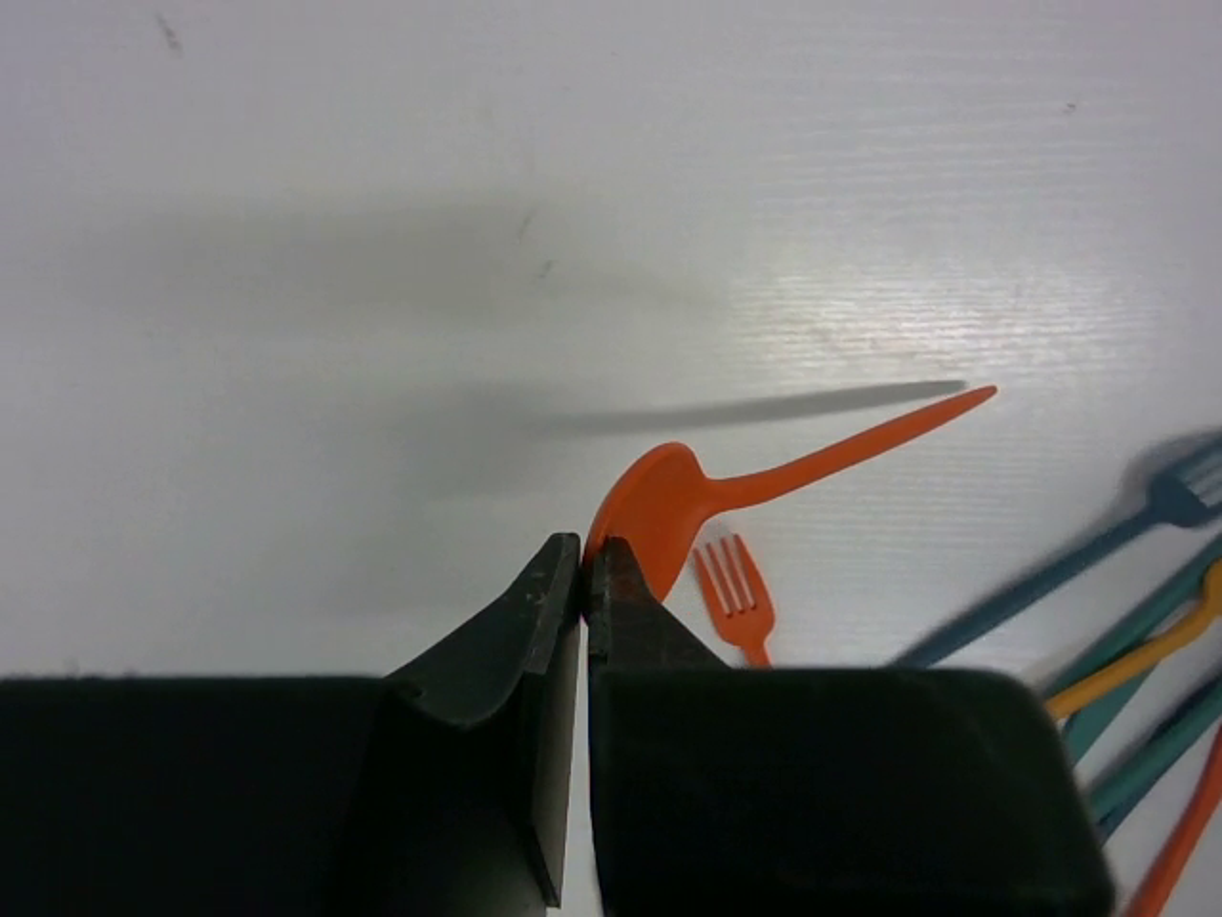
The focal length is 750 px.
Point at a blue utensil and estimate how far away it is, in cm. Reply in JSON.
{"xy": [1186, 491], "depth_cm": 25.5}
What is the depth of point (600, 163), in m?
0.246
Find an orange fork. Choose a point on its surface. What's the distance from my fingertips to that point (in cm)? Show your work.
Where the fingertips would meet: at (586, 551), depth ≈ 14.9 cm
Orange fork: at (736, 597), depth ≈ 27.2 cm
Ahead = object depth - fingertip depth = 27.2 - 14.9 = 12.3 cm
Right of the fingertips ≈ 5.0 cm
Down from the fingertips ≈ 3.0 cm
Total distance = √(ahead² + right² + down²) = √(12.3² + 5.0² + 3.0²) = 13.6 cm
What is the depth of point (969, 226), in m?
0.243
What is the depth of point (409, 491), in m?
0.273
